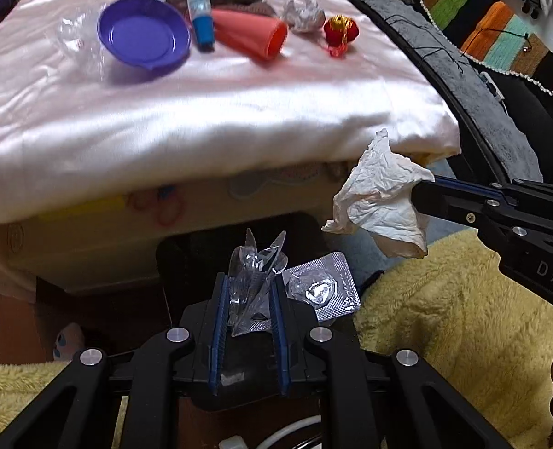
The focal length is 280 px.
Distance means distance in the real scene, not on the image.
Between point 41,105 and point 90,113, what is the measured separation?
50 mm

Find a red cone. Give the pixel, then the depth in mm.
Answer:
[250, 36], 190 mm

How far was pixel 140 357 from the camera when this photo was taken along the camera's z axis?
0.066 m

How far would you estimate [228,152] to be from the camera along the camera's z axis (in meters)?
0.173

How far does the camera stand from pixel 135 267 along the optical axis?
0.367 m

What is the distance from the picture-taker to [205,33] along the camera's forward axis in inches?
7.39

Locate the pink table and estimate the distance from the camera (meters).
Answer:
(158,116), 0.154 meters

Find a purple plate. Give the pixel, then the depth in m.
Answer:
(144, 36), 0.169 m

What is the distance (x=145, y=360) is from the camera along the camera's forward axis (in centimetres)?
6.5

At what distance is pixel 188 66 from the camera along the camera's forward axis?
0.603 feet

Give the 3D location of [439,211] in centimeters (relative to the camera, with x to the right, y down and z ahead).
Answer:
(8.8, -0.6, 13.5)

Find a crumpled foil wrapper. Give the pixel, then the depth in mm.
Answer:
[303, 15], 228 mm

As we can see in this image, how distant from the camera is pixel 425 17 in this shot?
109.2 cm

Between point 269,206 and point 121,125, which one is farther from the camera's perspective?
point 269,206

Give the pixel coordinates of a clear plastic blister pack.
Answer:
[319,292]

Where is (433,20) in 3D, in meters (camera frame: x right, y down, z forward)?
(0.907, -1.091, 1.075)

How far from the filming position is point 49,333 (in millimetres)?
377

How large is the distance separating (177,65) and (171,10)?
0.194ft

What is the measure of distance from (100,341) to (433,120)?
58.8 cm

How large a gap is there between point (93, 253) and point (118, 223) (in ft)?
0.163

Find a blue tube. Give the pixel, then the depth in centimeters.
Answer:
(201, 20), 18.2 centimeters

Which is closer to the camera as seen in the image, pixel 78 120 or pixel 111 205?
pixel 78 120

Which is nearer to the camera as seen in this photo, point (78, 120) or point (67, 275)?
point (78, 120)
